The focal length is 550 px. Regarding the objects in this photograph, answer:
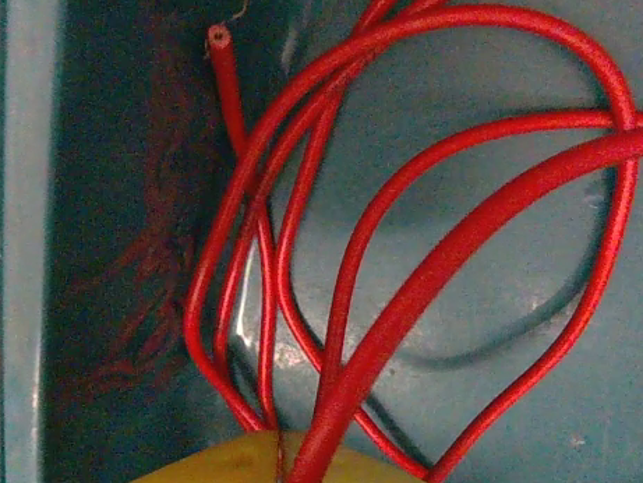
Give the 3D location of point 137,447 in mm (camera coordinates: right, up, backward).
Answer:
(-38, -42, -108)

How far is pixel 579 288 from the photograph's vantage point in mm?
119

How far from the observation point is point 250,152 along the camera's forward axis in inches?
4.07

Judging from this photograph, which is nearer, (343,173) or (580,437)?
(343,173)

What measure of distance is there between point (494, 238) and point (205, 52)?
0.226 feet

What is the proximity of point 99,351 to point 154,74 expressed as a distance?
0.04 metres

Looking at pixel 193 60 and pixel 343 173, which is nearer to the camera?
pixel 193 60

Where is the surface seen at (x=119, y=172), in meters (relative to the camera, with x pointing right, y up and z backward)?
(-0.025, 0.009, -0.066)

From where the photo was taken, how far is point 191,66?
77mm

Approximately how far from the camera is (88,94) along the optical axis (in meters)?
0.05

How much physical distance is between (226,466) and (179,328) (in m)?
0.04

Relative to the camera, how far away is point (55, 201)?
0.05 metres

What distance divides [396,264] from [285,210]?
0.088ft

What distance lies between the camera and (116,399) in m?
0.09

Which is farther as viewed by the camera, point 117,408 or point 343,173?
point 343,173

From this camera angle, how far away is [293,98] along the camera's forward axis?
10.1cm

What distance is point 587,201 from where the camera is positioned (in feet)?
0.37
